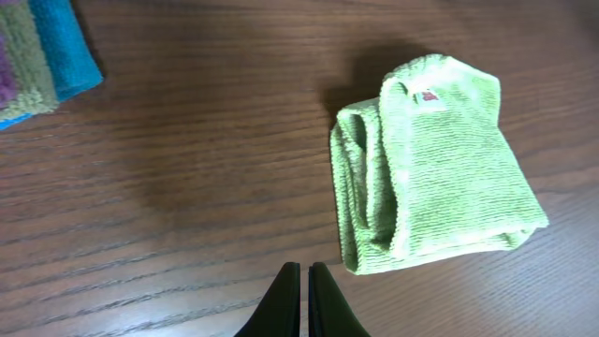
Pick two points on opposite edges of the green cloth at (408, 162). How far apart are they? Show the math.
Physical size ≈ 11.9 cm
Edge pixels: (334, 176), (507, 145)
Size in pixels = √((507 − 334)² + (176 − 145)²) = 176 px
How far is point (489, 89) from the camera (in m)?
0.23
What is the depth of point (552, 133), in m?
0.29
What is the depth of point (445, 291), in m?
0.23
